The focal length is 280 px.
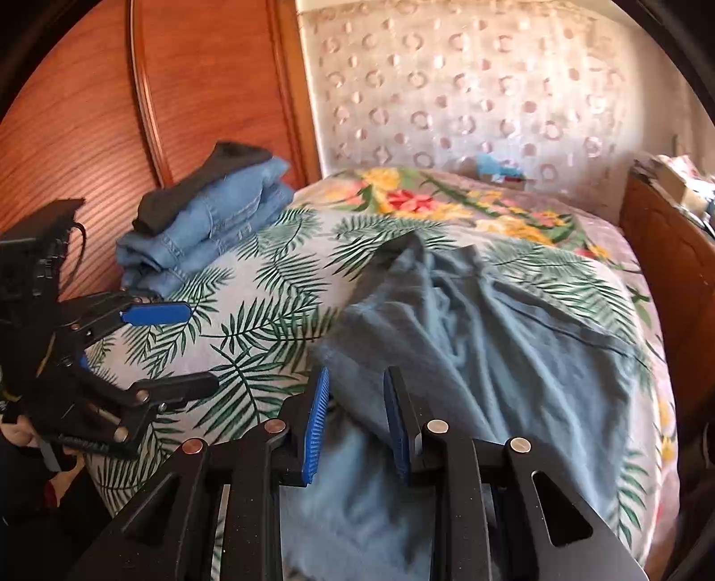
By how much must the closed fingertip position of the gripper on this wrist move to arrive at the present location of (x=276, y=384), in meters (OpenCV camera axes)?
(-0.066, 0.027, 0.092)

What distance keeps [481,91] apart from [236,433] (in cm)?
215.5

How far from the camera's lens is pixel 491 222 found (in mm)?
925

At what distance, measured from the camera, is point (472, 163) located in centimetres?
171.7

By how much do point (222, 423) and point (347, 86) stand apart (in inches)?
93.26

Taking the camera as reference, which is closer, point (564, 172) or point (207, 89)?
point (207, 89)

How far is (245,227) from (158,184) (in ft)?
2.026

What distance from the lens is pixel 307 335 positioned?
259mm

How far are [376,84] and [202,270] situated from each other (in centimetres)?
207.5

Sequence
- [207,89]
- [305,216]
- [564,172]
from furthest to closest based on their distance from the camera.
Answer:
[564,172] → [207,89] → [305,216]

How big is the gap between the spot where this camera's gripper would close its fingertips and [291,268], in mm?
249

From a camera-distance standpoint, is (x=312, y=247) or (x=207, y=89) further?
(x=207, y=89)

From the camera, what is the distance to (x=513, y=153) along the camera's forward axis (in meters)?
1.516

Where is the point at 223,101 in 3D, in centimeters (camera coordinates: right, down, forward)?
(-48.3, -75.7, 73.5)

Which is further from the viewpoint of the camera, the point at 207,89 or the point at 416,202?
the point at 416,202

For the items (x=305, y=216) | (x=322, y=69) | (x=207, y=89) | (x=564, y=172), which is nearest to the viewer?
(x=305, y=216)

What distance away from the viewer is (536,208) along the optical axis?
1006 mm

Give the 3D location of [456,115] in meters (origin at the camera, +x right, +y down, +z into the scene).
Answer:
(0.712, -1.349, 1.538)

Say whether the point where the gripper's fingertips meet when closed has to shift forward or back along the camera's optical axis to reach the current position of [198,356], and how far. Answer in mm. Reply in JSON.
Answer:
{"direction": "forward", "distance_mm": 121}

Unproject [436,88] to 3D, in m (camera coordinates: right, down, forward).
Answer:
(0.575, -1.534, 1.453)

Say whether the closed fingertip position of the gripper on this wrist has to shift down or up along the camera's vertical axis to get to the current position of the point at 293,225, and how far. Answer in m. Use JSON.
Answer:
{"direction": "up", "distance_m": 0.171}

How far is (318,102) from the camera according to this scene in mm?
1896

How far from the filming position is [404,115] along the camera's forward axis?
1.701 meters

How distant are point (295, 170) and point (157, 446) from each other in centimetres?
131.6

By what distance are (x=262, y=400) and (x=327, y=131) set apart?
2.445m

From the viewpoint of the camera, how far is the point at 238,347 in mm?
256

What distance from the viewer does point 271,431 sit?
0.248 ft
